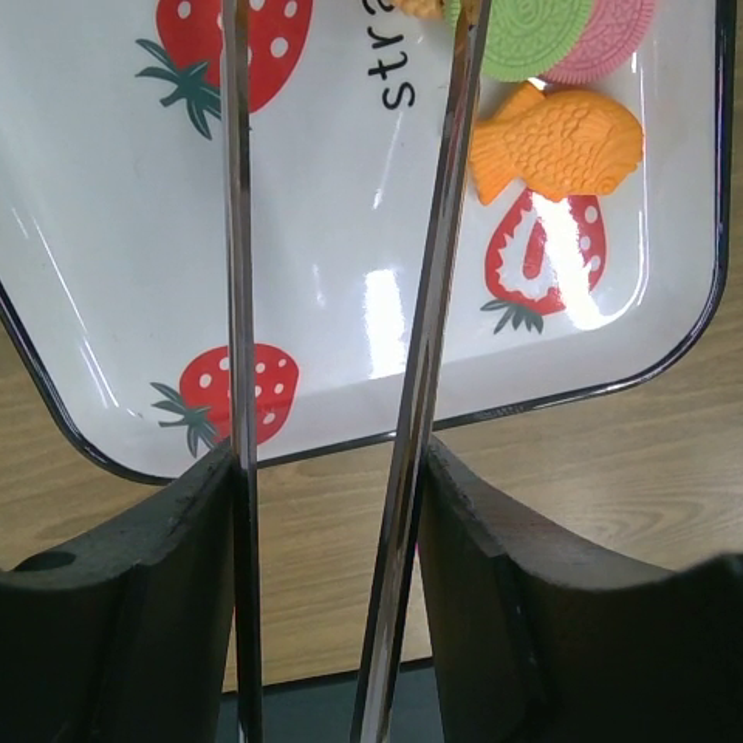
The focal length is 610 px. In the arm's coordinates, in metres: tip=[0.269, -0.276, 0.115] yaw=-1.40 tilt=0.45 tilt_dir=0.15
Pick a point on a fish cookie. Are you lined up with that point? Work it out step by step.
Fish cookie: at (573, 143)
Going straight down, the gripper lands at: (329, 315)
Gap right in the image ≈ 0.080 m
Gap up in the image ≈ 0.064 m
Image right, in the arm's axes = (cos(yaw), sin(yaw)) = (cos(-1.40), sin(-1.40)) = (0.170, -0.985)
Image up, in the arm's axes = (-sin(yaw), cos(yaw)) = (0.985, 0.170)
Move = gap right × image right + gap up × image up = 0.080 × (0.170, -0.985) + 0.064 × (0.985, 0.170) = (0.077, -0.068) m
New position = tip + move = (0.269, -0.276) + (0.077, -0.068) = (0.346, -0.344) m
Distance to move = √(0.077² + (-0.068)²) = 0.103 m
Lined up (within 0.02 m)? 0.103 ≥ 0.02, so no
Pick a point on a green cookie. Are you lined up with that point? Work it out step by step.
Green cookie: at (533, 31)
Going straight down, the gripper lands at: (329, 315)
Gap right in the image ≈ 0.063 m
Gap up in the image ≈ 0.097 m
Image right, in the arm's axes = (cos(yaw), sin(yaw)) = (cos(-1.40), sin(-1.40)) = (0.170, -0.985)
Image up, in the arm's axes = (-sin(yaw), cos(yaw)) = (0.985, 0.170)
Move = gap right × image right + gap up × image up = 0.063 × (0.170, -0.985) + 0.097 × (0.985, 0.170) = (0.106, -0.046) m
New position = tip + move = (0.269, -0.276) + (0.106, -0.046) = (0.375, -0.322) m
Distance to move = √(0.106² + (-0.046)²) = 0.116 m
Lined up (within 0.02 m)? 0.116 ≥ 0.02, so no
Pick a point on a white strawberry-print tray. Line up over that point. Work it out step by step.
White strawberry-print tray: at (61, 124)
Going straight down, the gripper lands at: (329, 315)
Gap right in the image ≈ -0.092 m
Gap up in the image ≈ 0.072 m
Image right, in the arm's axes = (cos(yaw), sin(yaw)) = (cos(-1.40), sin(-1.40)) = (0.170, -0.985)
Image up, in the arm's axes = (-sin(yaw), cos(yaw)) = (0.985, 0.170)
Move = gap right × image right + gap up × image up = -0.092 × (0.170, -0.985) + 0.072 × (0.985, 0.170) = (0.055, 0.103) m
New position = tip + move = (0.269, -0.276) + (0.055, 0.103) = (0.324, -0.173) m
Distance to move = √(0.055² + 0.103²) = 0.117 m
Lined up before the move (within 0.02 m)? 0.117 ≥ 0.02, so no
